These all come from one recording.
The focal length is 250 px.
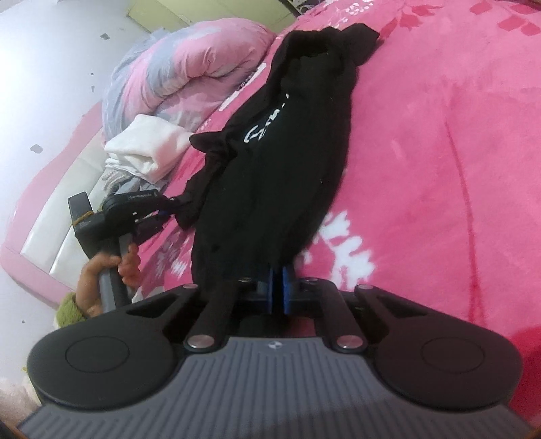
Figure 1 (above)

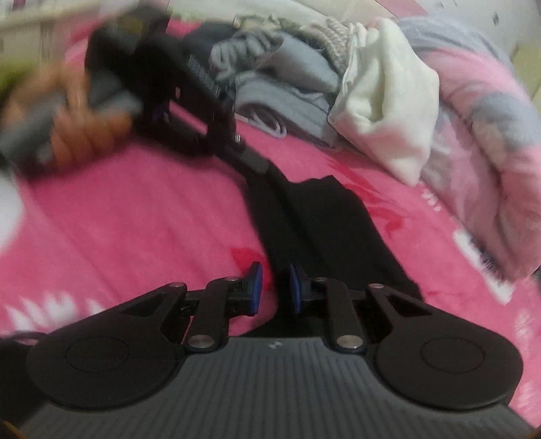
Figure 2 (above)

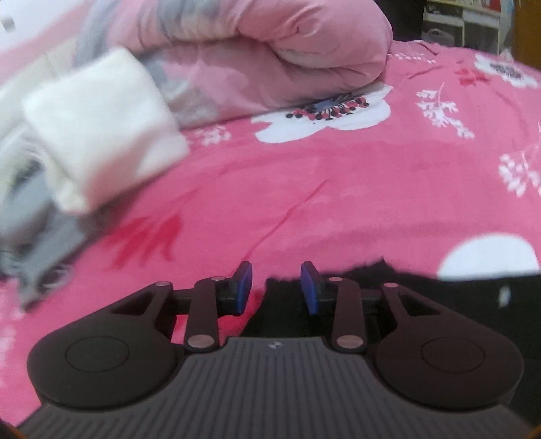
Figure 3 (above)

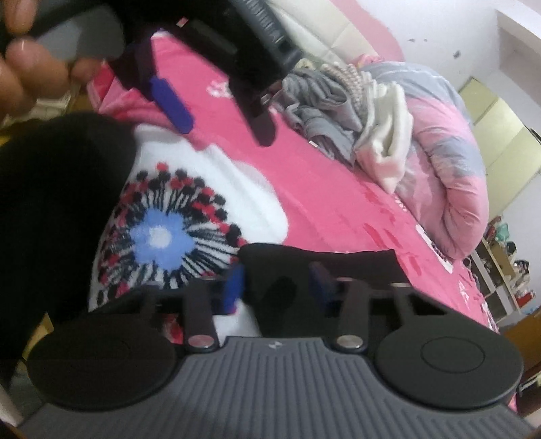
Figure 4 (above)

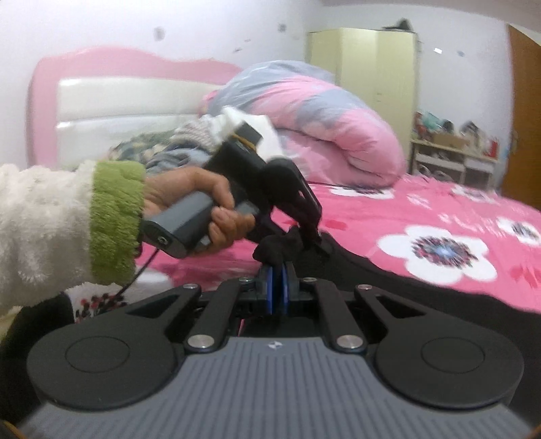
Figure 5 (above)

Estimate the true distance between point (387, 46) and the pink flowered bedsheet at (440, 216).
195.2 centimeters or so.

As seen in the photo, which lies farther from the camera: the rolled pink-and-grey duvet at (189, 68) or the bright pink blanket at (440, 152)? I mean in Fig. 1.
The rolled pink-and-grey duvet, I'd say.

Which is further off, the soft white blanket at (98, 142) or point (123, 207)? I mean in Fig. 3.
That would be point (123, 207).

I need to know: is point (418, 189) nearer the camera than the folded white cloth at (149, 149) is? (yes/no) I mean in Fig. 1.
yes

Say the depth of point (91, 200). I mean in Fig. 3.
Approximately 26.1 centimeters.

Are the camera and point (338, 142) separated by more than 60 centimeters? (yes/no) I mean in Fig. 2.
no

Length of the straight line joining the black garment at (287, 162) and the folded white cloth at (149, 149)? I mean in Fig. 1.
Around 56.9 centimeters.

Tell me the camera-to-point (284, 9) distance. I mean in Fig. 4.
I'd estimate 80.4 centimeters.

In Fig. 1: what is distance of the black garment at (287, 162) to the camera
21.9 centimeters or so.

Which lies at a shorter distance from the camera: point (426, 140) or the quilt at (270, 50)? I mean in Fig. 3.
That's point (426, 140).

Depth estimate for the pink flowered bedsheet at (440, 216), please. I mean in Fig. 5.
Around 57.1 centimeters.

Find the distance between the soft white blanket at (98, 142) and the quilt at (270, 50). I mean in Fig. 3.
Approximately 28.7 centimeters.

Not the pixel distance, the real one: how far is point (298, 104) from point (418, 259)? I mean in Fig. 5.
I get 62.4 centimeters.

